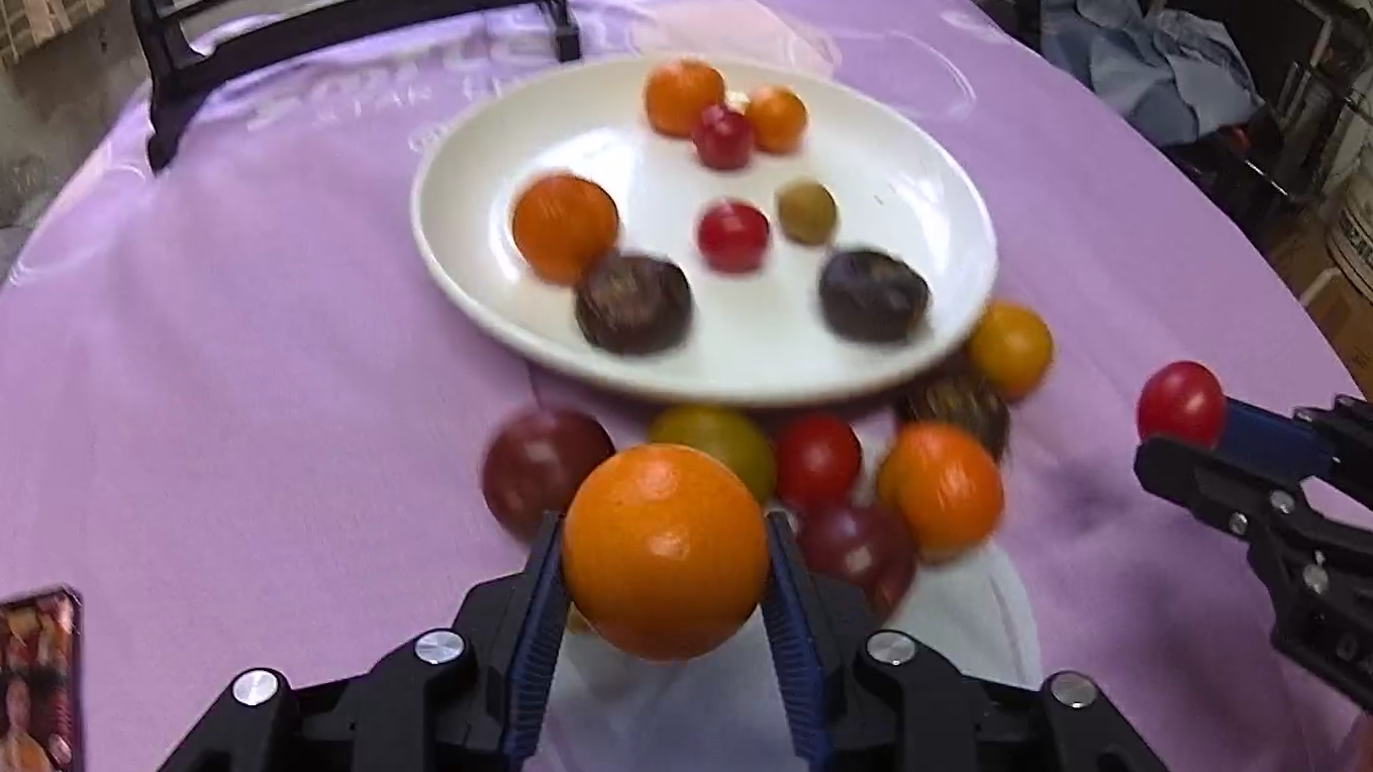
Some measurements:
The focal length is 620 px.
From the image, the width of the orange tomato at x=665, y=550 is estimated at 3.5 cm.
